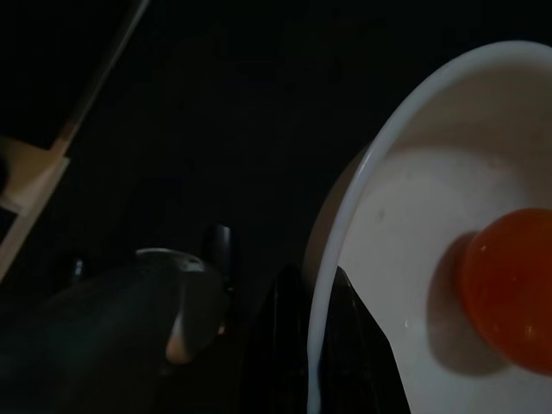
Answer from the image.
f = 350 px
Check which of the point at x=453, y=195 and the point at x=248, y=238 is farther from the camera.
the point at x=248, y=238
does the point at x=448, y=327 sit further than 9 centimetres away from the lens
yes
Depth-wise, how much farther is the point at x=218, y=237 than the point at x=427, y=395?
45.8 centimetres
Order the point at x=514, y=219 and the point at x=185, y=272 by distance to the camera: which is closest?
the point at x=514, y=219
